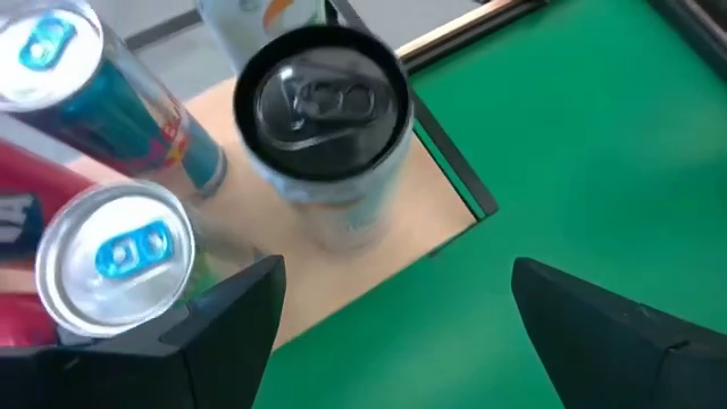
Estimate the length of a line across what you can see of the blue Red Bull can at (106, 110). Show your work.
Physical size ≈ 4.8 cm
Endpoints: (85, 152), (134, 57)
Size in the image = √((134 − 85)² + (152 − 57)²) = 107 px
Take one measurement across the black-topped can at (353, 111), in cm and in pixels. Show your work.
Physical size ≈ 5.5 cm
Endpoints: (272, 184), (402, 69)
Size in the image = √((402 − 272)² + (184 − 69)²) = 174 px
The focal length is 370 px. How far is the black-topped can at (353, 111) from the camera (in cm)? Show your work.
Depth = focal length × physical size ÷ size in the image = 370 × 5.5 ÷ 174 = 11.7 cm
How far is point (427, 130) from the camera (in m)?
0.246
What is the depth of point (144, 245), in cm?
12.2
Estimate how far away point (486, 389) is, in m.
0.365
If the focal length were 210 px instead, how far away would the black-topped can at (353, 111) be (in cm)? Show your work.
Depth = focal length × physical size ÷ size in the image = 210 × 5.5 ÷ 174 = 6.6 cm
